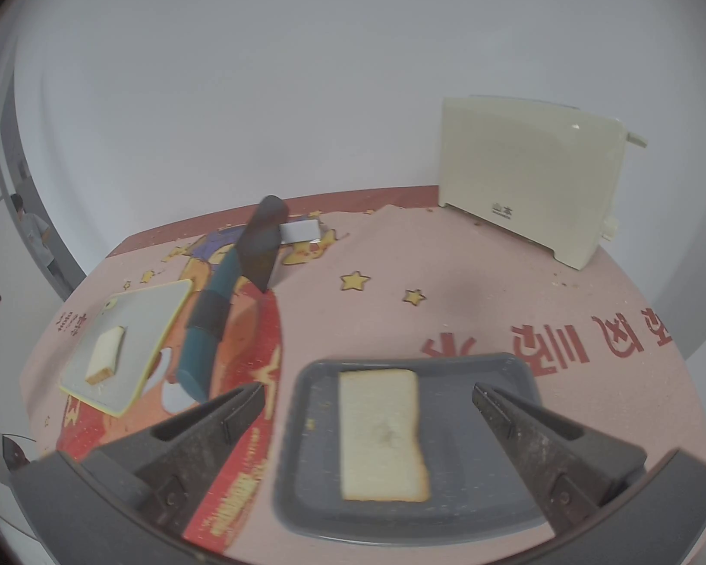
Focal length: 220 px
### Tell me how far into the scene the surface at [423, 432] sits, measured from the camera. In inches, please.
About 4.5 inches.

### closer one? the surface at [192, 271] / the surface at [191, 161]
The surface at [192, 271].

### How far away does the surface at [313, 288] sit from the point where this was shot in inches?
About 9.0 inches.

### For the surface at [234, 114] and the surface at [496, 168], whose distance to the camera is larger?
The surface at [234, 114].

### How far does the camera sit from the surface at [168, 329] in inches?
About 8.6 inches.

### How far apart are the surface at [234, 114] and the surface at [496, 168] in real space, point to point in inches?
About 17.9 inches.

